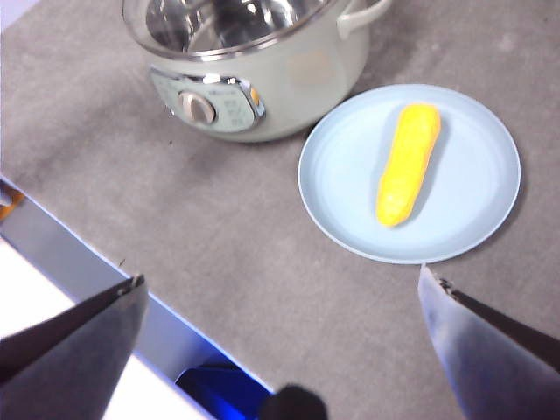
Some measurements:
1. Down or up: in the picture, where is the round knob compared with the plate seen at (467,196)?
(A) up
(B) down
(A)
2. which way does the yellow corn move in the image to get to the plate seen at (467,196), up or down?
(A) up
(B) down
(B)
3. Would the fingertips undershoot the yellow corn if the gripper advanced 480 mm?
(A) Yes
(B) No
(B)
4. The yellow corn right or left of gripper?
(A) right
(B) left
(A)
5. Moving the yellow corn horizontally to reach the round knob: right or left?
(A) left
(B) right
(A)
6. Would the gripper be moving away from the plate seen at (467,196) if it shifted to the right?
(A) No
(B) Yes
(A)
